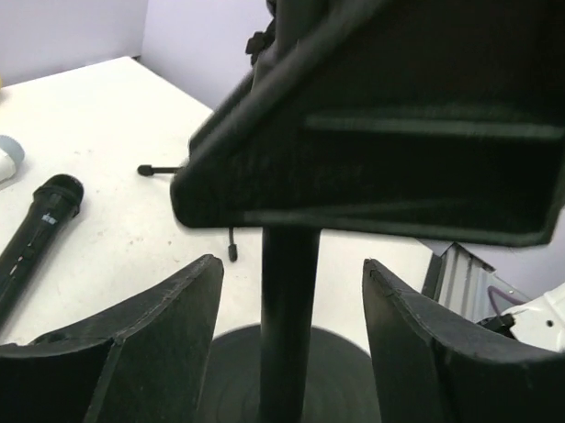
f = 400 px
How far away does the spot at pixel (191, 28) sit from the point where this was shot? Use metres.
About 0.774 metres from the camera.
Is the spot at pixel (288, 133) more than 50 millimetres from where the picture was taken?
yes
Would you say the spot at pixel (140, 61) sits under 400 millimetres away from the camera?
no
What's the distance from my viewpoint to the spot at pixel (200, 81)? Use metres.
Maybe 0.821 metres.
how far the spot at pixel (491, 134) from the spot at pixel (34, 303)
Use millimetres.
459 millimetres or so.
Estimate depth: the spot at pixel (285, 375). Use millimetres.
Roughly 129 millimetres.
